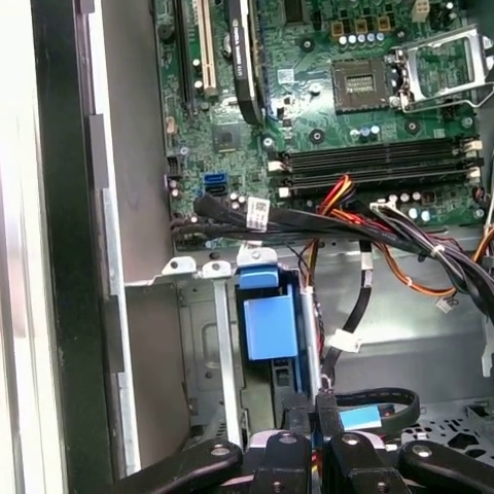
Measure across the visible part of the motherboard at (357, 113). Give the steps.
Real span ≈ 24.2 cm
Endpoints: (164, 113), (473, 113)
Span in pixels = 473 - 164 = 309 px
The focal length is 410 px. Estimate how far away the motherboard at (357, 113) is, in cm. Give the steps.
Distance = focal length * real span / span in pixels = 410 * 24.2 / 309 = 32.1 cm
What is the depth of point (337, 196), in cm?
25.2
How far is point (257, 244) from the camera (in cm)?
26.4
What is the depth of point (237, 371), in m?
0.182
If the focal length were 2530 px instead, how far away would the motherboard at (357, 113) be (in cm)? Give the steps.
Distance = focal length * real span / span in pixels = 2530 * 24.2 / 309 = 198.1 cm
